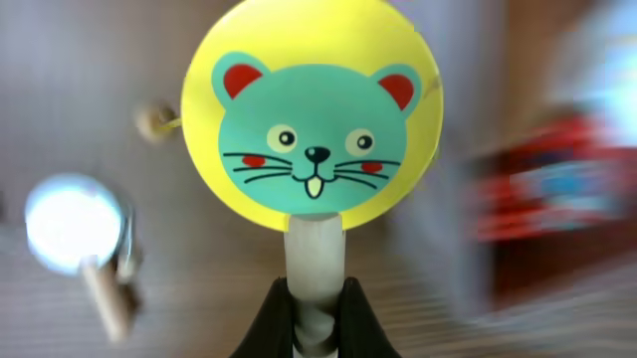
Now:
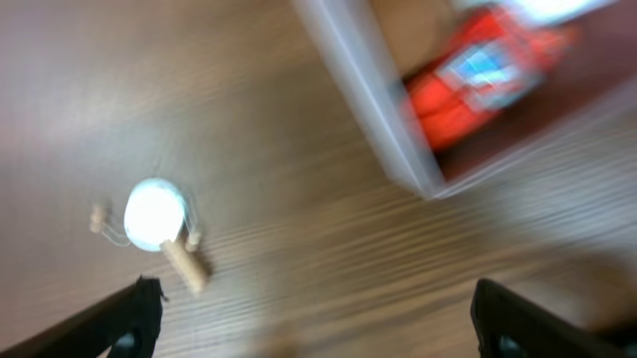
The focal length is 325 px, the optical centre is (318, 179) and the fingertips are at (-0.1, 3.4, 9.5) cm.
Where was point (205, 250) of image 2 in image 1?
[137, 284]
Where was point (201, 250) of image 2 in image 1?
[133, 283]
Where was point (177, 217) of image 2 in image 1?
[111, 237]
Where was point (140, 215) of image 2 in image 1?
[52, 222]
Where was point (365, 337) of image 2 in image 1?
out of view
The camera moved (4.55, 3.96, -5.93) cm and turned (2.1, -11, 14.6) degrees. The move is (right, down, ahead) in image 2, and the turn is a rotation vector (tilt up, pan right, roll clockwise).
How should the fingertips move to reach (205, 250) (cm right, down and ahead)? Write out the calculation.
Same point in image 1: (137, 284)
Lens distortion: small
Without the rotation = (137, 284) rotated by (-2.1, 11, -14.6) degrees = (240, 321)
Shift in y = 321 - 250 = 71 px
Pixels from centre = 321 - 179 = 142 px
Depth = (focal length * move down - pixels from centre * move ahead) / shift = (325 * 3.96 - 142 * (-5.93)) / 71 = (1287 - (-842.06)) / 71 = 2129.06 / 71 = 30.0 cm
Right of the camera = (x - centre x) * depth / focal length = (205 - 318) * 30.0 / 325 = -10.4 cm
Down from the camera = (y - centre y) * depth / focal length = (250 - 179) * 30.0 / 325 = 6.6 cm
From the fingertips = (right, down, depth) - fingertips = (-10.4, 6.6, 30.0) - (-0.1, 3.4, 9.5) = (-10.3, 3.2, 20.5) cm
Between the fingers? no
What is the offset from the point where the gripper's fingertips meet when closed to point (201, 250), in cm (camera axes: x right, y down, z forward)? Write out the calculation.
Same point in image 1: (133, 283)
Lens distortion: small
Without the rotation = (133, 283) rotated by (-2.1, 11, -14.6) degrees = (236, 321)
Shift in y = 321 - 250 = 71 px
Pixels from centre = 321 - 179 = 142 px
Depth = (focal length * move down - pixels from centre * move ahead) / shift = (325 * 3.96 - 142 * (-5.93)) / 71 = (1287 - (-842.06)) / 71 = 2129.06 / 71 = 30.0 cm
Right of the camera = (x - centre x) * depth / focal length = (201 - 318) * 30.0 / 325 = -10.8 cm
Down from the camera = (y - centre y) * depth / focal length = (250 - 179) * 30.0 / 325 = 6.6 cm
From the fingertips = (right, down, depth) - fingertips = (-10.8, 6.6, 30.0) - (-0.1, 3.4, 9.5) = (-10.7, 3.2, 20.5) cm
Between the fingers? no
